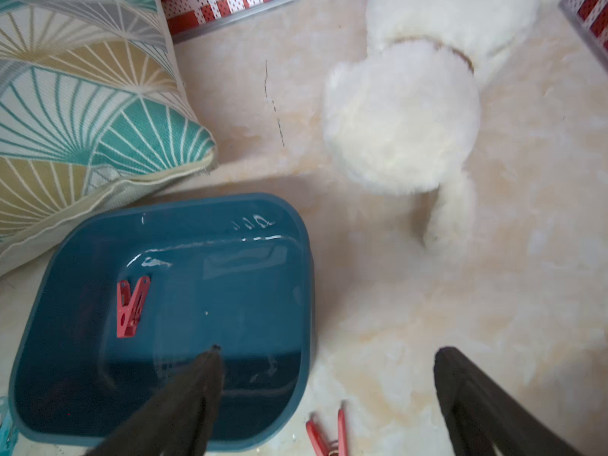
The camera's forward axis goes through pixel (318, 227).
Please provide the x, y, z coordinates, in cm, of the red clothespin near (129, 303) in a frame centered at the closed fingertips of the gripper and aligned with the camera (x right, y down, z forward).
(-20.8, 2.7, 17.4)

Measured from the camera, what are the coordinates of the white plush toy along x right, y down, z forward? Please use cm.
(5.3, -7.9, 17.3)

